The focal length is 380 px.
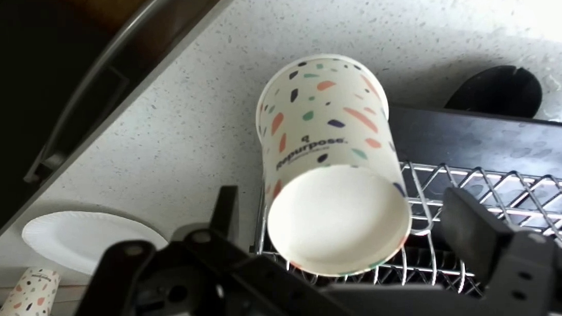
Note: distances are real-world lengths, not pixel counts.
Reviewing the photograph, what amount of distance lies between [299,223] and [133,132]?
29.1cm

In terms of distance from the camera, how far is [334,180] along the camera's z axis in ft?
0.487

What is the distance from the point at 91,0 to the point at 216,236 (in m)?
1.402

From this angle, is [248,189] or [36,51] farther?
[36,51]

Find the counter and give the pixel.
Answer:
[166,124]

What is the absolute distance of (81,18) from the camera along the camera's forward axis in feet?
4.289

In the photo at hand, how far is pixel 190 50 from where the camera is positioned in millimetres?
316

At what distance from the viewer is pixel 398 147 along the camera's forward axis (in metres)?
0.312

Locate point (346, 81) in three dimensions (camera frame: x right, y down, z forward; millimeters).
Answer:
(34, -40, 199)

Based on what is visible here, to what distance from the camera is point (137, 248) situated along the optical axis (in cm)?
10.5

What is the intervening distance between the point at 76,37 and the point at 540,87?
1377 millimetres

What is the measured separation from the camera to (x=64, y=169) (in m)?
0.457

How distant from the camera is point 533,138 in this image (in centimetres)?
29.4

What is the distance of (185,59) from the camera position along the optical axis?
0.322m

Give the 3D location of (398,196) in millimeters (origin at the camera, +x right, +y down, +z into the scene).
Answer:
(46, 15, 149)

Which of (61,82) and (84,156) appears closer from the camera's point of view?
(84,156)

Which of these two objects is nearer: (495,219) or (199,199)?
(495,219)

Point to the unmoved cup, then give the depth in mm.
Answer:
[333,161], 146 mm

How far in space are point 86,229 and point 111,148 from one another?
20.6 centimetres
